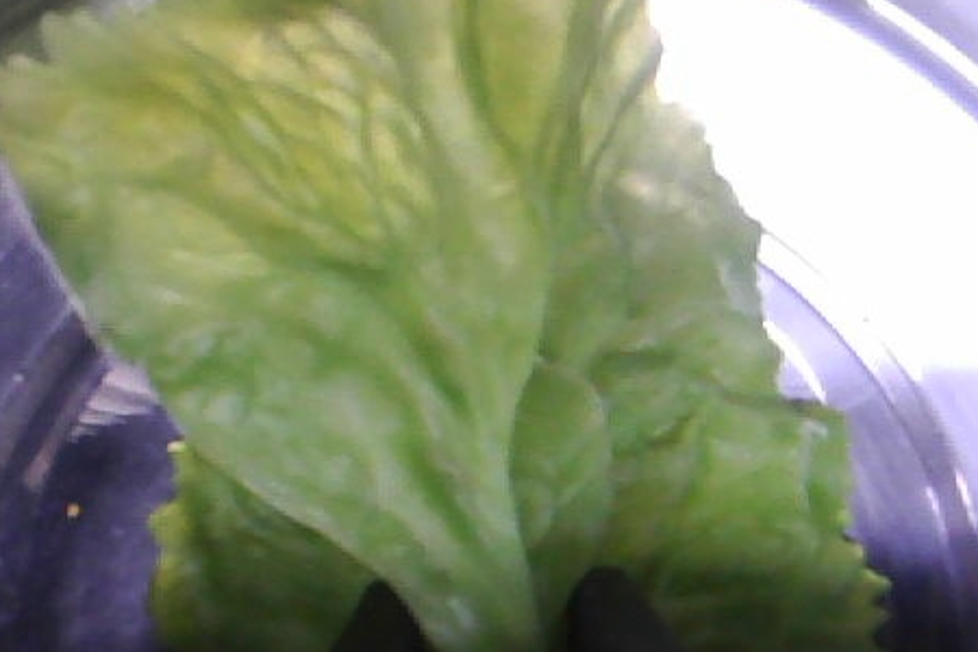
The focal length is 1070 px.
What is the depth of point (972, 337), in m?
0.128
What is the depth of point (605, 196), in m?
0.107
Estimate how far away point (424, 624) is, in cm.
10.3
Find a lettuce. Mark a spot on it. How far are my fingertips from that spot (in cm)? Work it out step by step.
Where the fingertips would meet: pixel (494, 650), depth ≈ 12.0 cm
Lettuce: pixel (405, 316), depth ≈ 10.1 cm
Forward = object depth − fingertip depth = 10.1 − 12.0 = -1.9 cm
Right of the fingertips ≈ -0.8 cm
Down from the fingertips ≈ -3.6 cm
Total distance = √(forward² + right² + down²) = √((-1.9)² + (-0.8)² + (-3.6)²) = 4.1 cm
